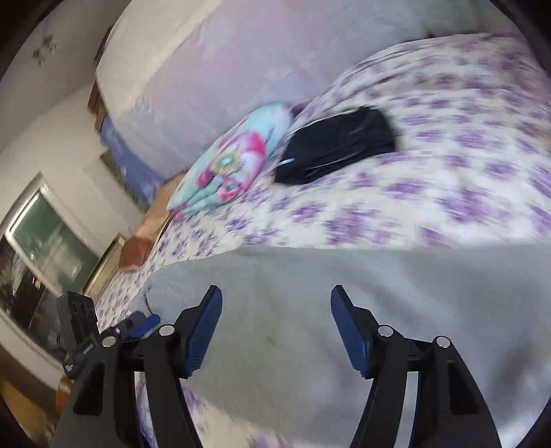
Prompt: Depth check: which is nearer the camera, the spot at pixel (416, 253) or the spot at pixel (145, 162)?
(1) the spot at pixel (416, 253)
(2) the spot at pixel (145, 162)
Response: (1) the spot at pixel (416, 253)

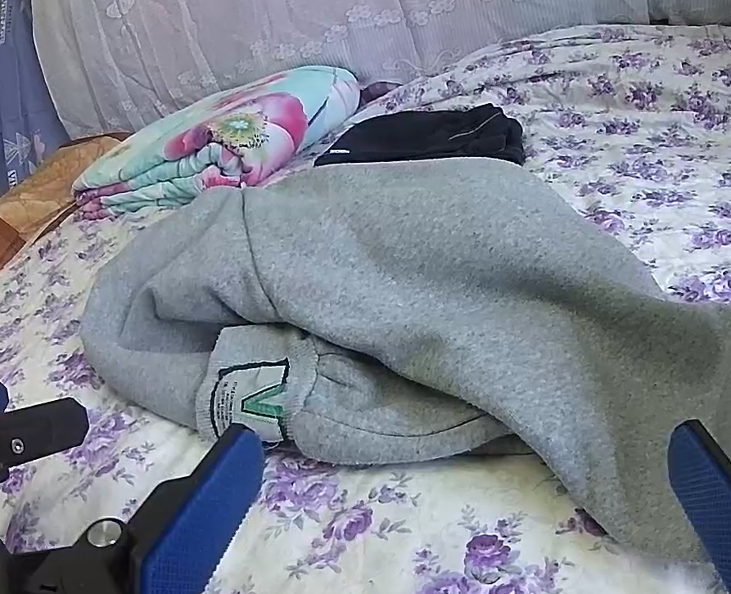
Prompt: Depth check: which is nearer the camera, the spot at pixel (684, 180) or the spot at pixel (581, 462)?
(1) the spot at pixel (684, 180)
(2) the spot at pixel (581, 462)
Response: (2) the spot at pixel (581, 462)

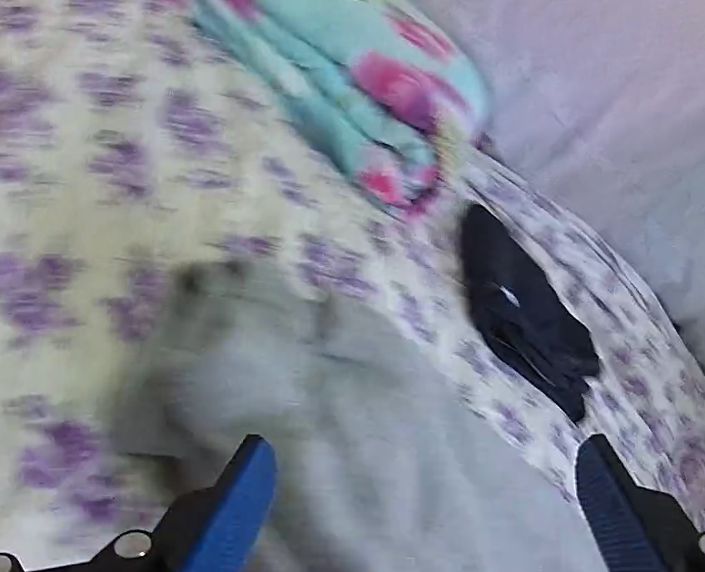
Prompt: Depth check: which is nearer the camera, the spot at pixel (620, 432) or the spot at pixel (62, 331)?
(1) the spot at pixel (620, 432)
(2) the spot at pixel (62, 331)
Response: (2) the spot at pixel (62, 331)

